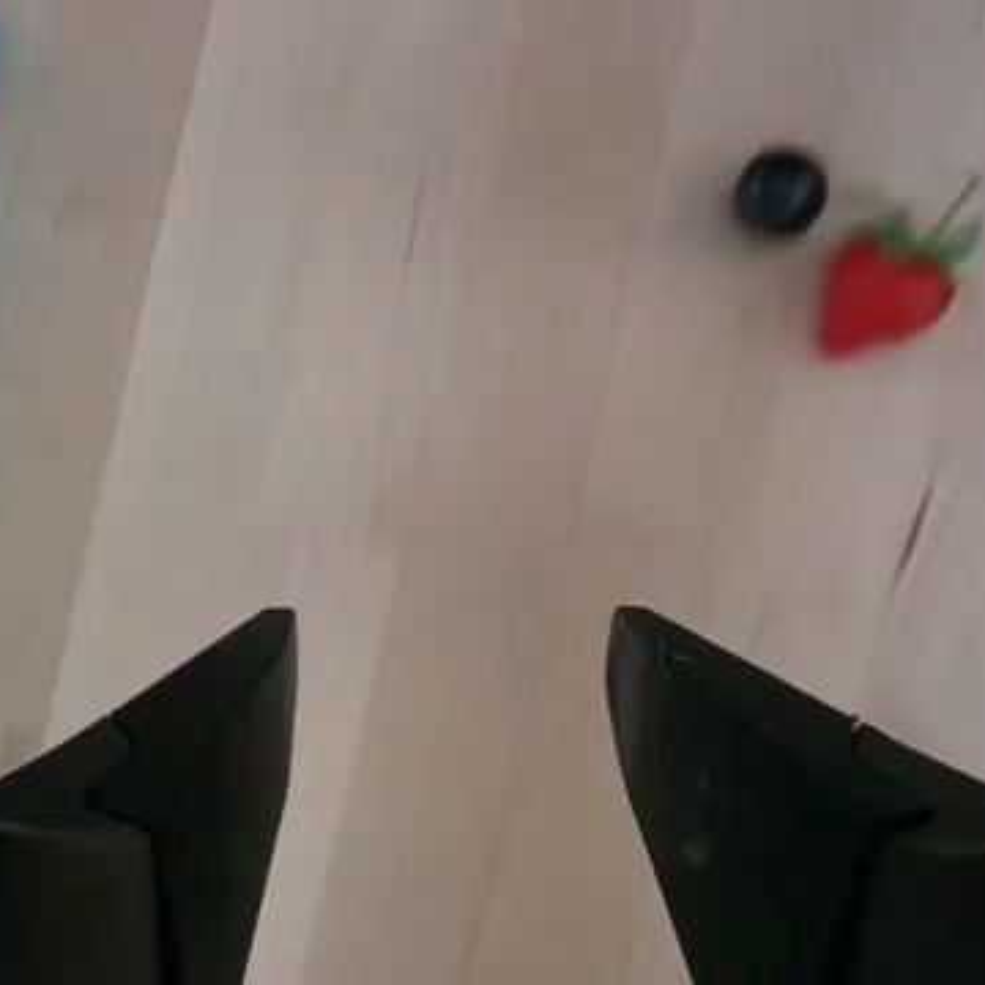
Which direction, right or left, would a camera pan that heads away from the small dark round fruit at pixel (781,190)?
Left
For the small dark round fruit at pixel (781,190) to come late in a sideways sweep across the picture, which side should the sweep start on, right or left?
Left
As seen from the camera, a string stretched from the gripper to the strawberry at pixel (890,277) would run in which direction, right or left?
Right
